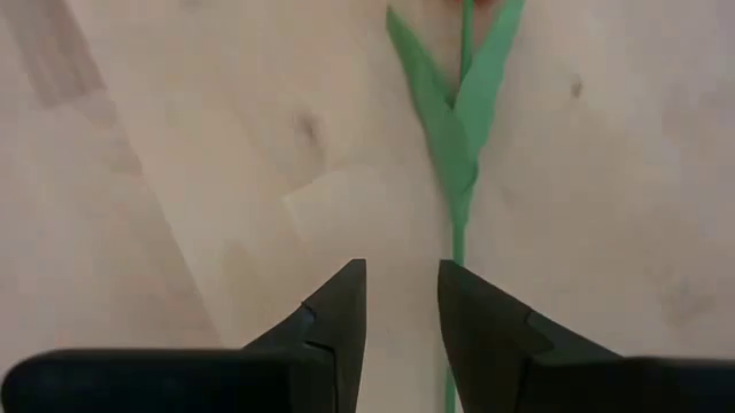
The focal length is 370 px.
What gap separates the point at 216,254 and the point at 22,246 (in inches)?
3.04

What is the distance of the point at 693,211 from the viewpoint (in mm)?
176

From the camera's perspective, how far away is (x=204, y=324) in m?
0.152

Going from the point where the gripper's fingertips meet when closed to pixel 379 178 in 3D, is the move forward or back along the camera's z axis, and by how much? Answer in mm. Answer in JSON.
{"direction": "forward", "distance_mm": 55}

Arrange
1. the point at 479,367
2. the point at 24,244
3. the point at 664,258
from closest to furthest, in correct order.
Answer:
the point at 479,367 < the point at 24,244 < the point at 664,258

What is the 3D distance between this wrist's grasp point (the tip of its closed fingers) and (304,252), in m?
0.062

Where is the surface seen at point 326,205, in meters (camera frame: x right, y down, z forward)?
(-0.018, -0.001, 0.161)

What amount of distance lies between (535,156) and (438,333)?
9.2 centimetres

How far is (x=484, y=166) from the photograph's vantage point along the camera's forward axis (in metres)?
0.169

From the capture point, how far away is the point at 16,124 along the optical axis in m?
0.153

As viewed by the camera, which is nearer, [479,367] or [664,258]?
[479,367]

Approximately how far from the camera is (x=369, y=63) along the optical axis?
0.554 feet

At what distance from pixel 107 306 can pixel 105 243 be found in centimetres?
2.6

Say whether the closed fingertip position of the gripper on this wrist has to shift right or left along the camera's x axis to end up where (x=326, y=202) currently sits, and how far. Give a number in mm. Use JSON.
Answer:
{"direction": "left", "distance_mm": 29}

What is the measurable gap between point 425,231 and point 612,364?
124 mm

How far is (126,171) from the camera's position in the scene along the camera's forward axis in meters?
0.155

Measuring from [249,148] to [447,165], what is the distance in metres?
0.087

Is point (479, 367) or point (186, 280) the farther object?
point (186, 280)

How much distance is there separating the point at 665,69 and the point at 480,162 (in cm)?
10.8

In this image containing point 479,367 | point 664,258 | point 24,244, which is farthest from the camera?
point 664,258

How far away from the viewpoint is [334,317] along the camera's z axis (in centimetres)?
6.8

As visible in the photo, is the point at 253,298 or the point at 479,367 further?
the point at 253,298

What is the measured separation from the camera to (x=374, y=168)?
0.164 m

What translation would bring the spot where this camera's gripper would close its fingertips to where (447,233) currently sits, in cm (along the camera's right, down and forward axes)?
(2.4, -0.7, 5.5)

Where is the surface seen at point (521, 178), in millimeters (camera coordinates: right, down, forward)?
(70, -14, 170)

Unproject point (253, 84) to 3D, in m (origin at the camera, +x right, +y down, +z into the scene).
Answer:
(-0.051, -0.055, 0.163)

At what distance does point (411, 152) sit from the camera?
167mm
